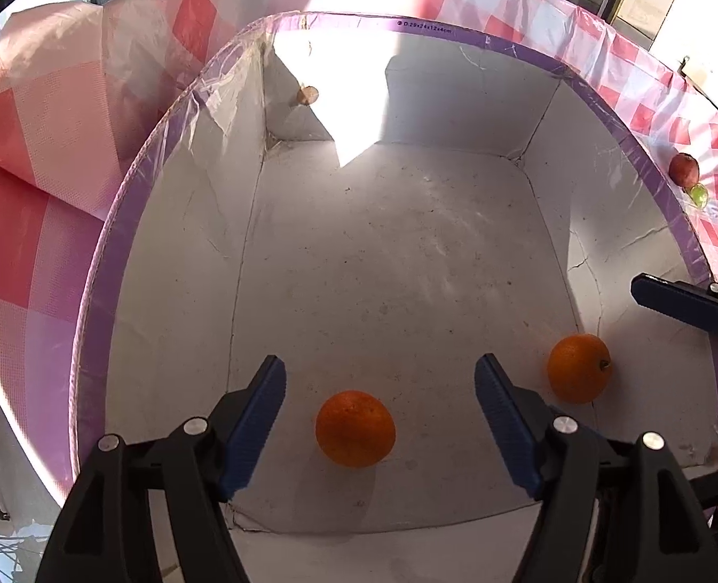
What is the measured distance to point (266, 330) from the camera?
192mm

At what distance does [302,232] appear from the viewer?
22.4 cm

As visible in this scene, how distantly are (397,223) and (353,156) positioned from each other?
0.253 ft

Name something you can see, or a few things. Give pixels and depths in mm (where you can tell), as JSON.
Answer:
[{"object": "orange", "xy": [355, 429], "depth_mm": 139}, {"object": "tabletop", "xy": [25, 205]}]

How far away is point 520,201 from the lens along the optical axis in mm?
254

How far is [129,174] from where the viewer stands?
91 millimetres

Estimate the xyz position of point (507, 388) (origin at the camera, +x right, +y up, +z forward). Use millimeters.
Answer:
(45, -31, 91)

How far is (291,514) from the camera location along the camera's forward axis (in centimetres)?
14.5

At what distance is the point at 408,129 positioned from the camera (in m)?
0.259

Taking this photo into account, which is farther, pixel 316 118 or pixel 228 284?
pixel 316 118

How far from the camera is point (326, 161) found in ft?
0.837

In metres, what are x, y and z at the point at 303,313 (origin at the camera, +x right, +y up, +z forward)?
(-0.034, -0.014, 0.198)

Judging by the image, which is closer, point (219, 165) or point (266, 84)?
point (219, 165)

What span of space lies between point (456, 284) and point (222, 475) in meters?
0.186

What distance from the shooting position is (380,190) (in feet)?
0.808

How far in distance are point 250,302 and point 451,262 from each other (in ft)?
0.451

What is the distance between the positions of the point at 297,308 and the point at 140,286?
10.9 cm

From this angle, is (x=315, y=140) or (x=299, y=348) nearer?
(x=299, y=348)
